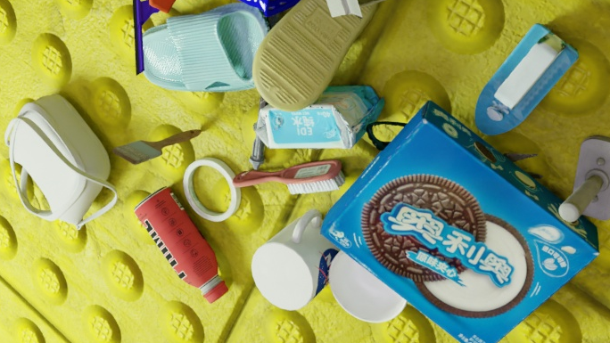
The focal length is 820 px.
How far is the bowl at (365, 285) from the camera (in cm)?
102.6
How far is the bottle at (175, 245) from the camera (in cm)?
118.5
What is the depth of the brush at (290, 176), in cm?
107.8
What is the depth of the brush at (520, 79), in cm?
86.6
